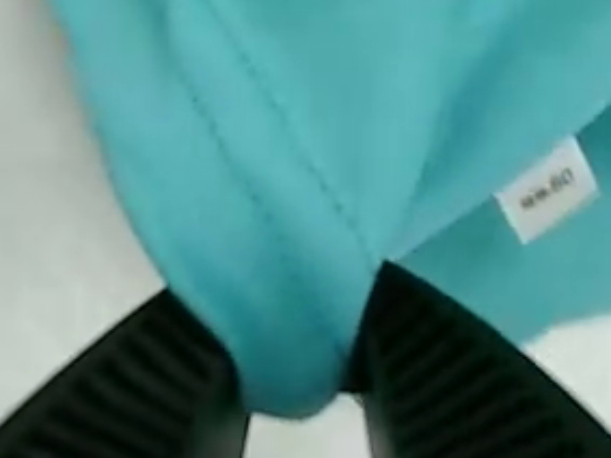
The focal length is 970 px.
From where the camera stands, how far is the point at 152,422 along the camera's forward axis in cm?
10.0

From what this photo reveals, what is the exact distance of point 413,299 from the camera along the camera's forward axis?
0.120 m

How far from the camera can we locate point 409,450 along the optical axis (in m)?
0.098

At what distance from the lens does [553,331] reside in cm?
19.1

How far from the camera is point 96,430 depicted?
98 millimetres

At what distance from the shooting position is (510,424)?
97mm

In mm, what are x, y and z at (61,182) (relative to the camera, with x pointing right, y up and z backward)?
(-49, 9, -198)

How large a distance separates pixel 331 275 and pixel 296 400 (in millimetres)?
16

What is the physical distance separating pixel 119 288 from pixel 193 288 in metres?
0.090

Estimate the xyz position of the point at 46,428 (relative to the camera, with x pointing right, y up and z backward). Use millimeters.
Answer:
(-24, -19, -97)

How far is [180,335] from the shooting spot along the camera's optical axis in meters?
0.113

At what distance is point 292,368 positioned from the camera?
0.122 metres

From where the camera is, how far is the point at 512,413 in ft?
0.323

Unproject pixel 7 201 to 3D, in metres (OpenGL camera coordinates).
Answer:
(-0.060, 0.006, -0.202)
